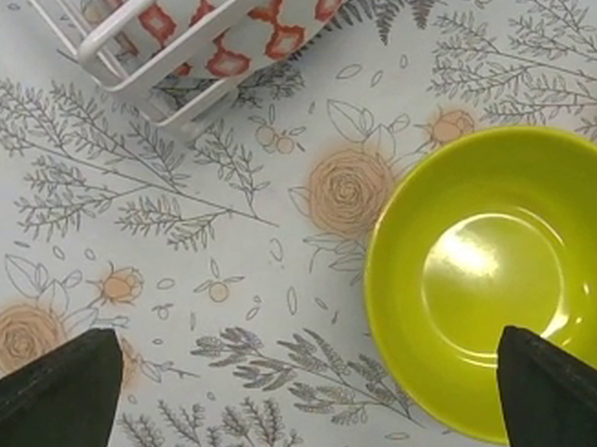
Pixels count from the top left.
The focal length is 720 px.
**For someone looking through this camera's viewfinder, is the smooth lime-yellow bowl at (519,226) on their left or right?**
right

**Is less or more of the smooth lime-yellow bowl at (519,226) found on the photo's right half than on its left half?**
more

